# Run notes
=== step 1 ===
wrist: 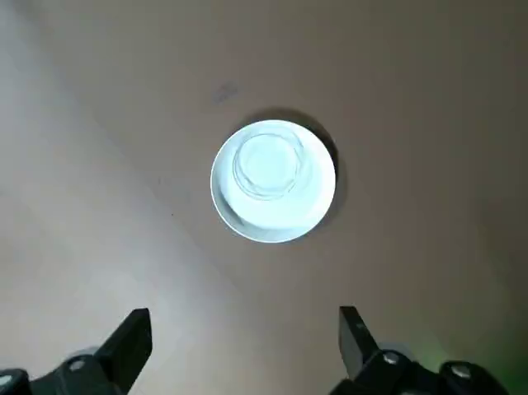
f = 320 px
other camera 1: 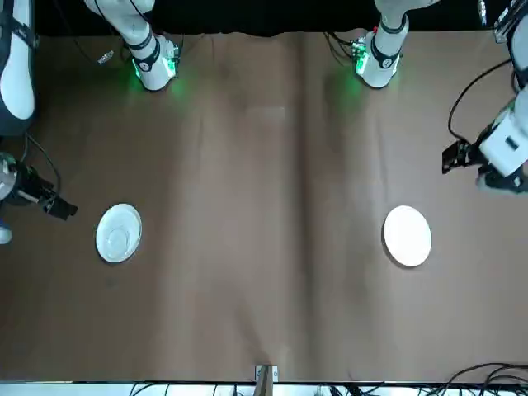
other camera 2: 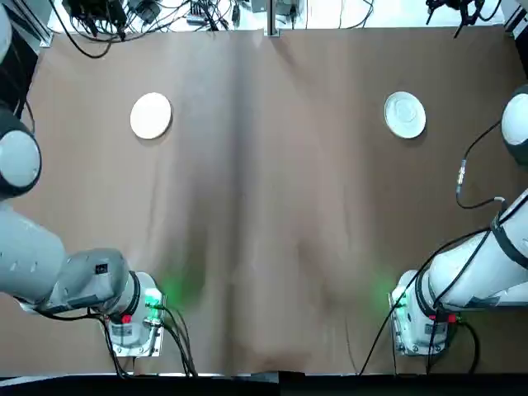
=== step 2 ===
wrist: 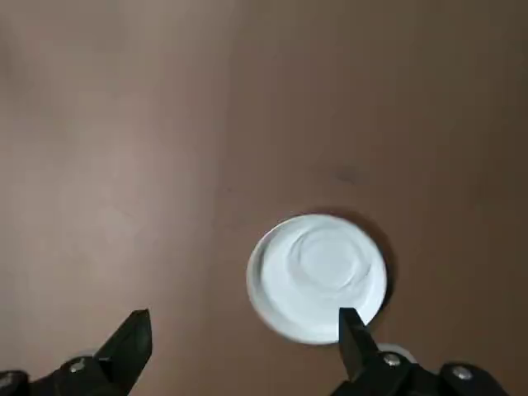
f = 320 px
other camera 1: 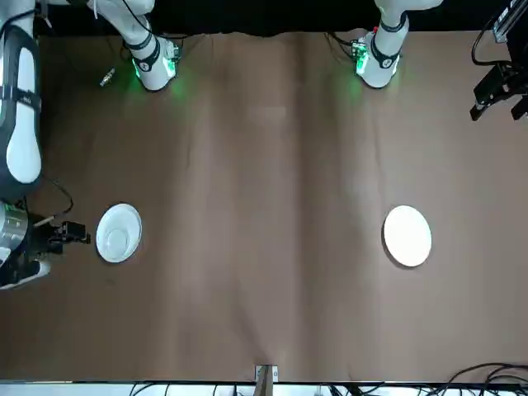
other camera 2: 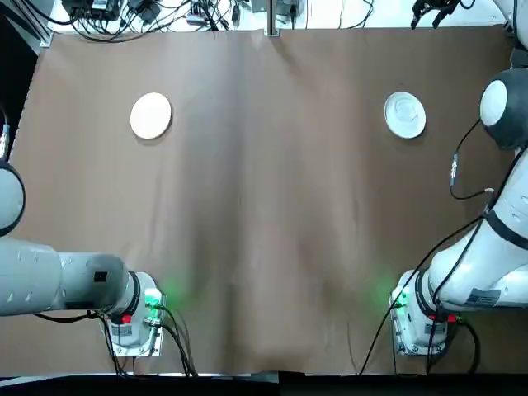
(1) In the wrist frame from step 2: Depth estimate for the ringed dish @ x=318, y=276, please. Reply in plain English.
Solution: About 44.8 centimetres from the camera.
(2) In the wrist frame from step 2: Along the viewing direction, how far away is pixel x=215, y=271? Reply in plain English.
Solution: The depth is 47.3 centimetres.
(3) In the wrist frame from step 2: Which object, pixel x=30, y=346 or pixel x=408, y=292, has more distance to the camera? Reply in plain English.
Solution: It's pixel x=30, y=346.
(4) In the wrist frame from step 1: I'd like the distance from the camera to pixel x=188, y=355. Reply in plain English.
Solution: 55.1 centimetres from the camera.
